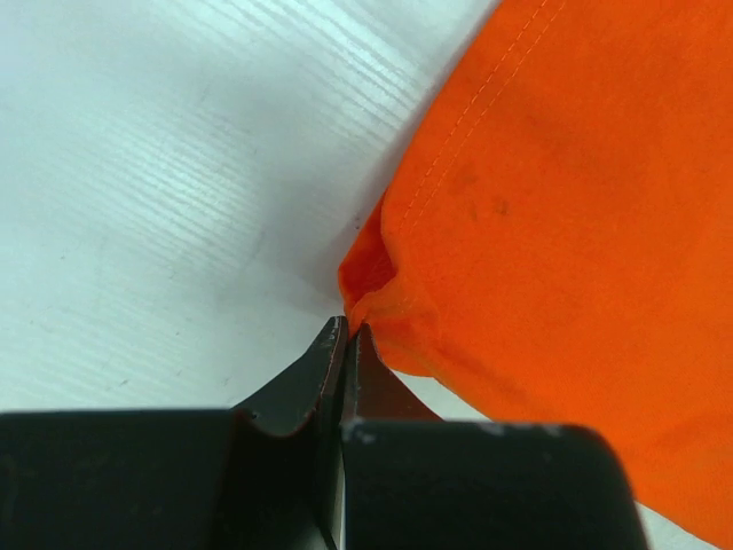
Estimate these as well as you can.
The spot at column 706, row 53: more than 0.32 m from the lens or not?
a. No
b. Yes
a. No
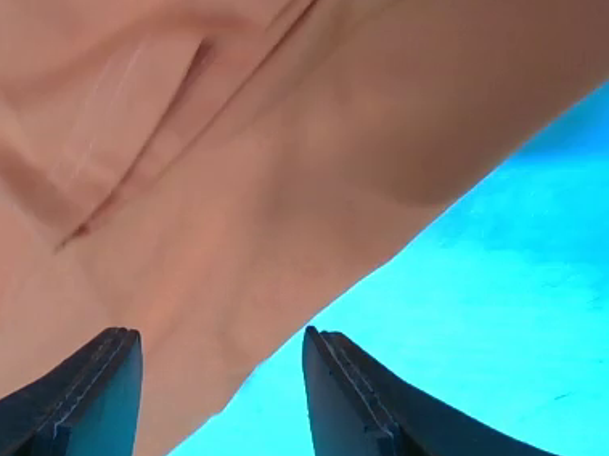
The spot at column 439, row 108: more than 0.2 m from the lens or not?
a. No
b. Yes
a. No
